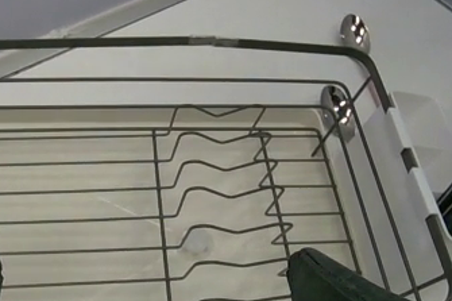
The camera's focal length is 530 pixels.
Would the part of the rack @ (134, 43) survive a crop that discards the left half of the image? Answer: No
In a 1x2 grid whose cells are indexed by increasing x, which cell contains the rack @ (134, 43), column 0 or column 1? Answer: Column 0
